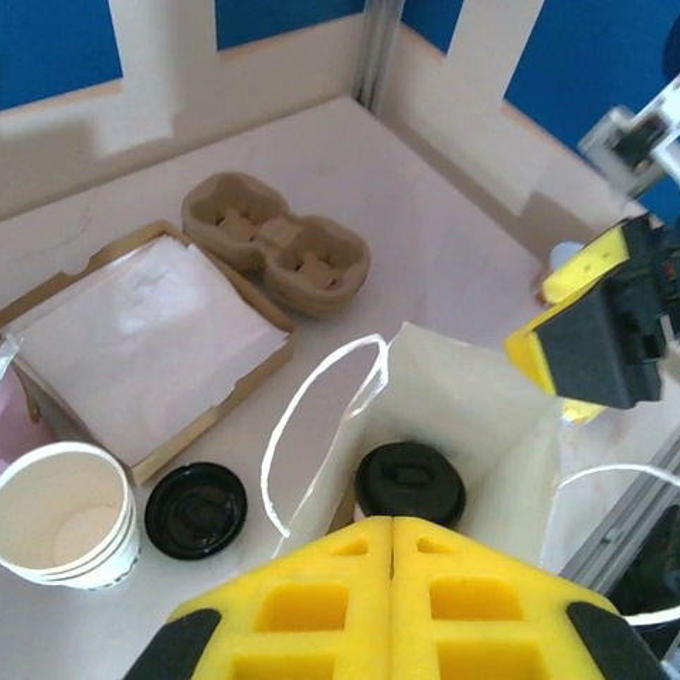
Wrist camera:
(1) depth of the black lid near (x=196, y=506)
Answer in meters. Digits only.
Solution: 0.514
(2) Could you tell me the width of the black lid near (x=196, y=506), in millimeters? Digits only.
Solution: 87
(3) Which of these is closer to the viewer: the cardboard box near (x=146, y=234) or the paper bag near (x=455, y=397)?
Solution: paper bag
